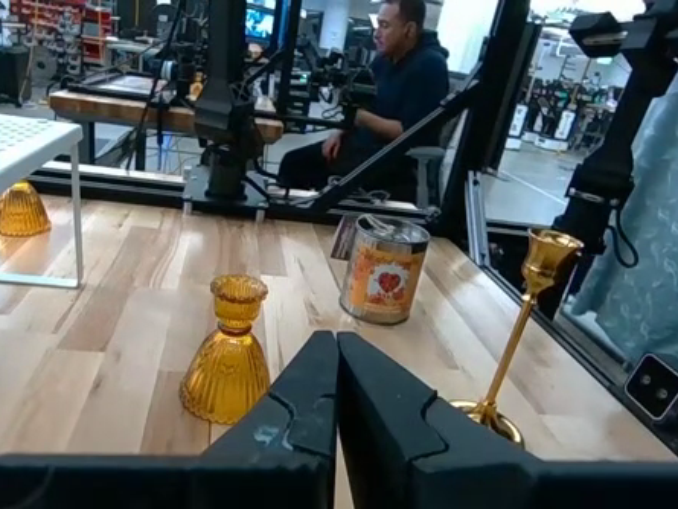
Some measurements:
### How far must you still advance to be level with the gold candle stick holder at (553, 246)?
19.3 cm.

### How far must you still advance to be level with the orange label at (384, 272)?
36.5 cm.

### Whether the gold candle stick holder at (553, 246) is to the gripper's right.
Yes.

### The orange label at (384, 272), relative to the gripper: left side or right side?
Right.

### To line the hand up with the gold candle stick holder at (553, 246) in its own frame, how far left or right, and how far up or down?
14.9 cm to the right, 2.8 cm down.

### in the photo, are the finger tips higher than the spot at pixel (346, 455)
Yes.

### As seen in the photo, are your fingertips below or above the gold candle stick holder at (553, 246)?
Below.

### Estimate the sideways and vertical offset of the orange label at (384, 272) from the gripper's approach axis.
8.0 cm to the right, 10.5 cm down.

